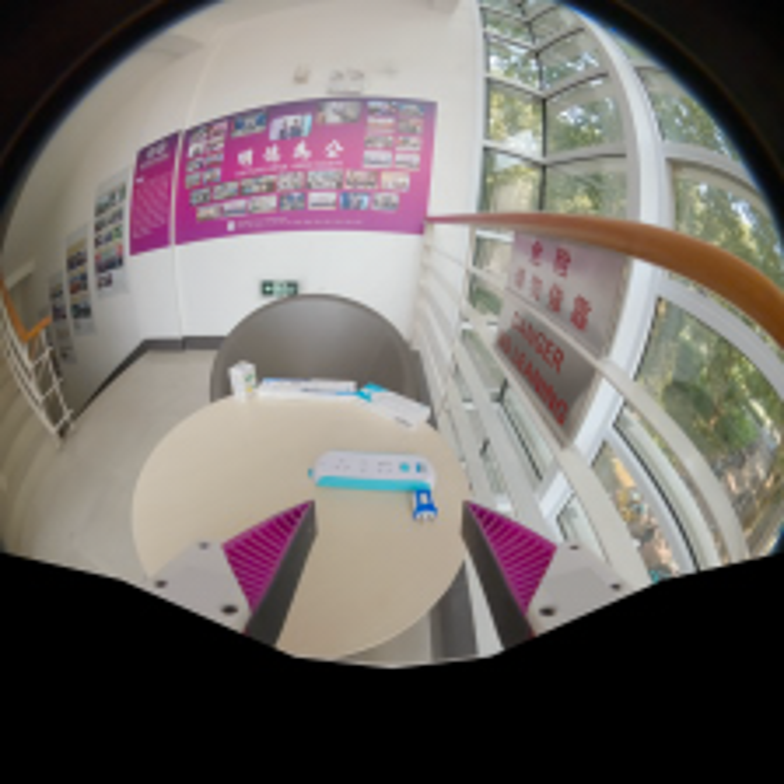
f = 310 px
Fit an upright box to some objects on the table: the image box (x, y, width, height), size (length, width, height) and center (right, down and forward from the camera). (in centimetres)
1. white power strip: [312, 452, 122, 38]; [18.7, 5.7, 3.2]; [-2.9, 13.2, 47.9] cm

